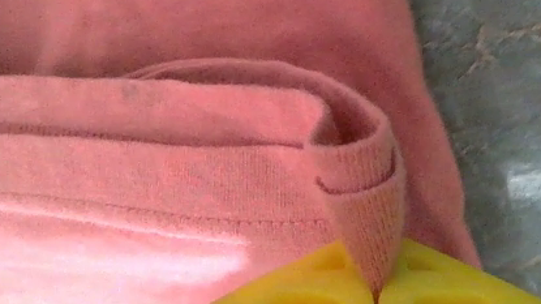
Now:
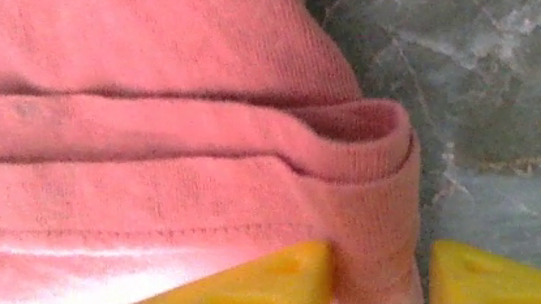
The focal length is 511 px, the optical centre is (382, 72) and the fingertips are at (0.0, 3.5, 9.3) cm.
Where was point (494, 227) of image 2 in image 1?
[519, 92]
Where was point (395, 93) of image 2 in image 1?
out of view
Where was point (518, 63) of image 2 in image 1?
out of view
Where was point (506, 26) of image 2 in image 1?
out of view
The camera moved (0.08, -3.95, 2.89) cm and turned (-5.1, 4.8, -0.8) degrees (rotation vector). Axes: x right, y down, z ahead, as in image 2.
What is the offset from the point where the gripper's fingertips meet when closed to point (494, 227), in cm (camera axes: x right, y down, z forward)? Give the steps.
Match in image 1: (519, 92)
Lens distortion: small
With the camera's turn undone = (519, 92) rotated by (5.1, -4.8, 0.8) degrees = (474, 48)
Disparity in y = 48 − 227 = -179 px
Pixels from centre = 48 − 72 = -24 px
Depth = (focal length × move down − pixels from centre × move ahead) ÷ disparity = (511 × (-3.95) − (-24) × 2.89) ÷ (-179) = (-2018.45 − (-69.36)) ÷ (-179) = -1949.09 ÷ (-179) = 10.9 cm
Right of the camera = (x − centre x) × depth ÷ focal length = (494 − 382) × 10.9 ÷ 511 = 2.4 cm
Down from the camera = (y − centre y) × depth ÷ focal length = (227 − 72) × 10.9 ÷ 511 = 3.3 cm
From the fingertips = (right, down, depth) − fingertips = (2.4, 3.3, 10.9) − (0.0, 3.5, 9.3) = (2.4, -0.2, 1.6) cm
Would the fingertips close on that exact spot? maybe
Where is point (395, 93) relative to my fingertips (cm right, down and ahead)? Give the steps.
Match in image 1: out of view, so can't triangulate
Depth by eye ≈ 10.0 cm
Right of the camera = (x − centre x) × depth ÷ focal length = (395 − 382) × 10.0 ÷ 511 = 0.3 cm
Down from the camera = (y − centre y) × depth ÷ focal length = (93 − 72) × 10.0 ÷ 511 = 0.4 cm
From the fingertips = (right, down, depth) − fingertips = (0.3, 0.4, 10.0) − (0.0, 3.5, 9.3) = (0.3, -3.1, 0.7) cm
Would the fingertips close on that exact spot? no
